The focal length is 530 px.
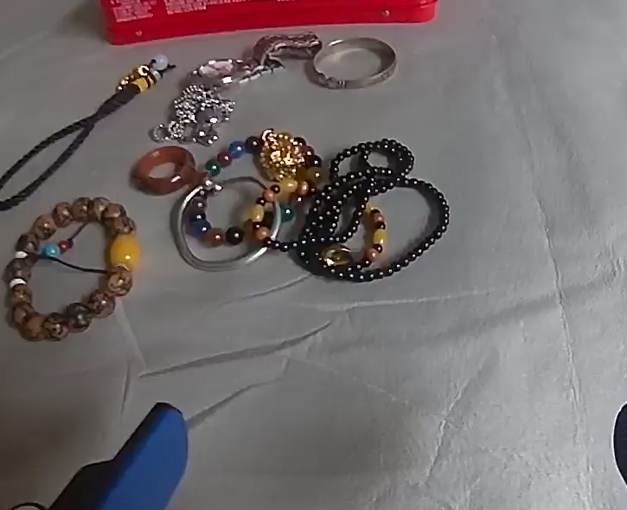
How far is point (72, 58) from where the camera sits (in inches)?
14.43

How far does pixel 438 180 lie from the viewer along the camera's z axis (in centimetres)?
22.6

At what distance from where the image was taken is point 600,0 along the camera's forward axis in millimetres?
336

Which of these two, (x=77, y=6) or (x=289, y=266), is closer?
(x=289, y=266)

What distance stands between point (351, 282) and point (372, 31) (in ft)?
0.659

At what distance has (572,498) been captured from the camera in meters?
0.134

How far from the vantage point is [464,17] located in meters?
0.324

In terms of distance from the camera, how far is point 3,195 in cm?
26.8

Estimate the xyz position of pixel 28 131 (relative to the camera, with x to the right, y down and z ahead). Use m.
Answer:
(-0.190, -0.079, 0.306)

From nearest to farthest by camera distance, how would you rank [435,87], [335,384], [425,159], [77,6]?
[335,384] → [425,159] → [435,87] → [77,6]

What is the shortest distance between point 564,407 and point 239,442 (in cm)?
10.6

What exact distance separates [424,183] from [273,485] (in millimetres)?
137

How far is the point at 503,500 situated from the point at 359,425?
51 mm

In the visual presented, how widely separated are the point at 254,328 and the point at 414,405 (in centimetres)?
6.3

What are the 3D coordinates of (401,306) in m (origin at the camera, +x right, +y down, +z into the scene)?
(0.031, 0.018, 0.188)

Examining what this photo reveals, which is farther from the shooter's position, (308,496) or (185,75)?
(185,75)

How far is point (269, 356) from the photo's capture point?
18.2 cm

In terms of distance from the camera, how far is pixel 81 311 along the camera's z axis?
197 millimetres

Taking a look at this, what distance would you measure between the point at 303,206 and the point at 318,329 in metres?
0.060

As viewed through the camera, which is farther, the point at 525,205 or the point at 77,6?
the point at 77,6

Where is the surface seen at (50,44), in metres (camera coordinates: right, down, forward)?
(-0.236, -0.178, 0.398)

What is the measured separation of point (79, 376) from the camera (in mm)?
186

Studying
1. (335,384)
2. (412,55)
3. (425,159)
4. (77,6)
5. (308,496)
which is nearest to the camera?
(308,496)
